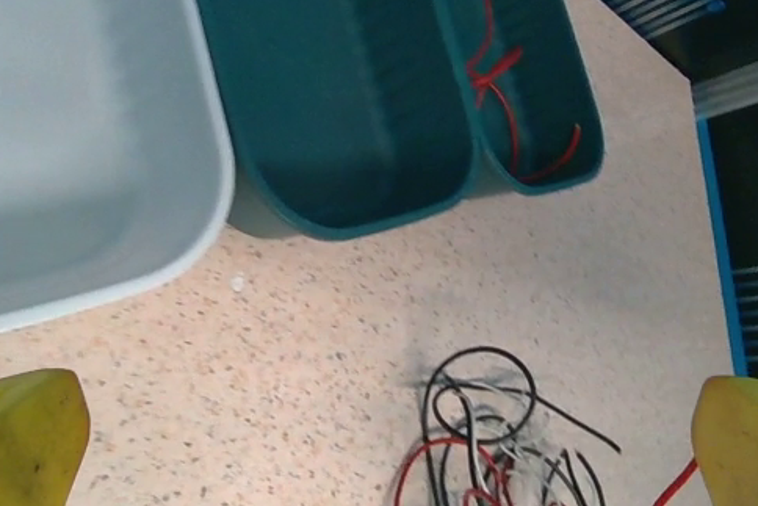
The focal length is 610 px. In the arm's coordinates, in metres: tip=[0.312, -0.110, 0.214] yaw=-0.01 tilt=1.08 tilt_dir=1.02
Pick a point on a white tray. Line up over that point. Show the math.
White tray: at (57, 159)
Spot straight below the gripper: (24, 414)
Gap right in the picture ~ -0.009 m, after correcting for the viewing angle (in raw pixels, the point is right of the landing spot)
Gap up in the picture ~ 0.102 m
Picture right, in the arm's axes = (cos(yaw), sin(yaw)) = (cos(-0.01), sin(-0.01)) = (1.000, -0.010)
Picture up, in the arm's axes = (-sin(yaw), cos(yaw)) = (0.010, 1.000)
Move = gap right * picture right + gap up * picture up = -0.009 * (1.000, -0.010) + 0.102 * (0.010, 1.000) = (-0.008, 0.102) m
Target = tip + move = (0.312, -0.110) + (-0.008, 0.102) = (0.304, -0.008) m
Distance to move = sqrt((-0.008)**2 + 0.102**2) = 0.102 m
Lined up already (within 0.02 m)? 0.102 >= 0.02, so no
